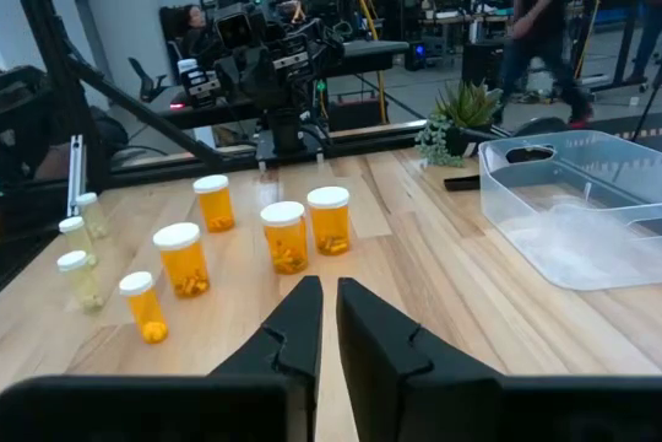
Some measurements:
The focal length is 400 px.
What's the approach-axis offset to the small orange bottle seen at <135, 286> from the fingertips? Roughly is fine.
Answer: Roughly 0.19 meters ahead of the tips.
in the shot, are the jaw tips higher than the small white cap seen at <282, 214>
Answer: No.
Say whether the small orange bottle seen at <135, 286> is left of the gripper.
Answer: Yes.
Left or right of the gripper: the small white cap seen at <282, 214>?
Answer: Easy: left.
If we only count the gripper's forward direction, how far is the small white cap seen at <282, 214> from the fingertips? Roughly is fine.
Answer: The small white cap seen at <282, 214>: 0.28 meters.
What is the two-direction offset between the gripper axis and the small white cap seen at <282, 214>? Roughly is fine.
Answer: The alignment correction needed for the small white cap seen at <282, 214> in the tool frame is 0.03 meters to the left and 0.08 meters down.
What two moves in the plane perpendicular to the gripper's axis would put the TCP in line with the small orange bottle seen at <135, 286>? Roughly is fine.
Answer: Move 0.14 meters to the left and 0.11 meters down.
